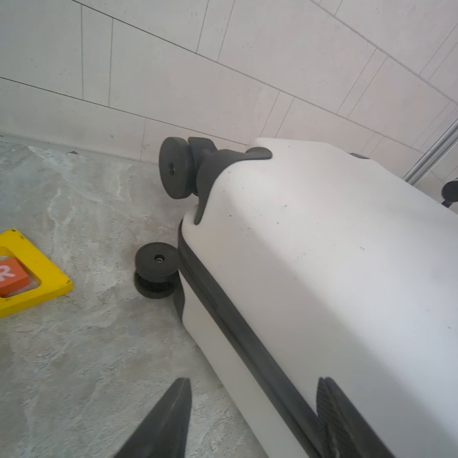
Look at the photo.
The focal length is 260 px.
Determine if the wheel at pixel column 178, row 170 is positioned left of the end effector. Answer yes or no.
yes

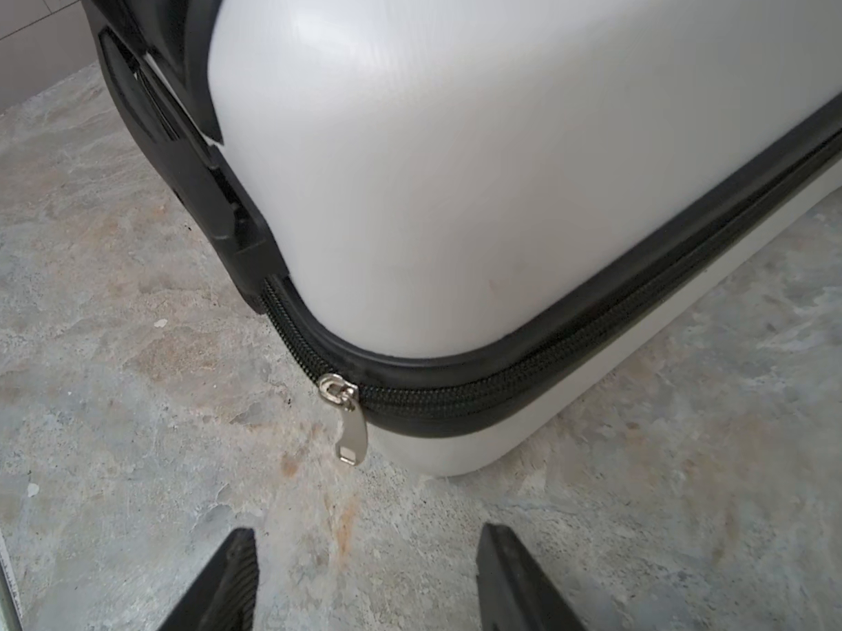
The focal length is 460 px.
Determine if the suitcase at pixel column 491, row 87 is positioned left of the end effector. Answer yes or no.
no

